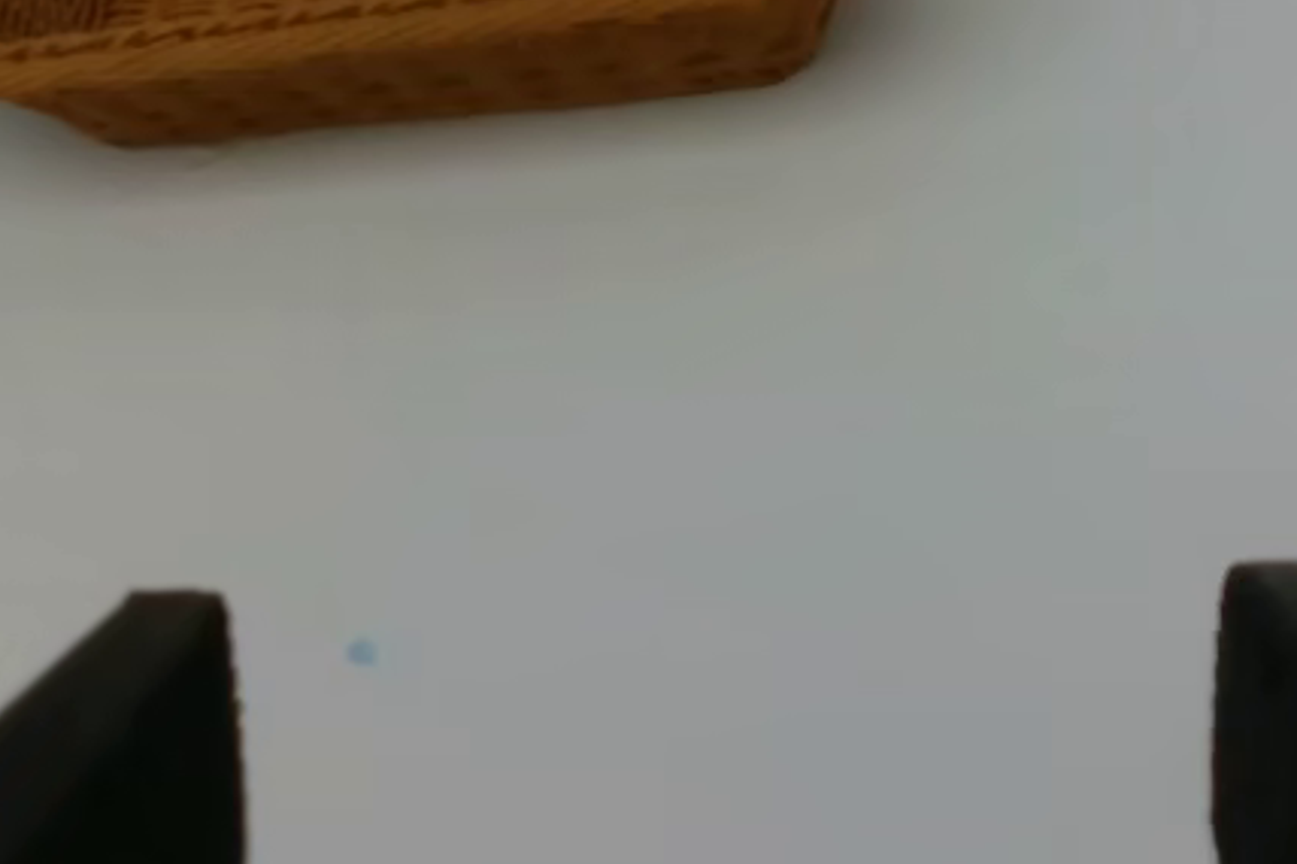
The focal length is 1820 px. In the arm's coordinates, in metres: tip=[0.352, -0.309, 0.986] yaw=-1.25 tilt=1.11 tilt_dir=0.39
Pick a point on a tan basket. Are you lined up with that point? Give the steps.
Tan basket: pixel (395, 59)
Spot straight below the gripper: below the picture
Gap right in the picture ≈ -0.112 m
Gap up in the picture ≈ 0.312 m
Picture right, in the arm's axes = (cos(yaw), sin(yaw)) = (cos(-1.25), sin(-1.25)) = (0.315, -0.949)
Picture up, in the arm's axes = (-sin(yaw), cos(yaw)) = (0.949, 0.315)
Move = gap right × picture right + gap up × picture up = -0.112 × (0.315, -0.949) + 0.312 × (0.949, 0.315) = (0.261, 0.205) m
Goal = tip + move = (0.352, -0.309) + (0.261, 0.205) = (0.613, -0.104) m
Distance to move = √(0.261² + 0.205²) = 0.332 m
Lined up (within 0.02 m)? 0.332 ≥ 0.02, so no
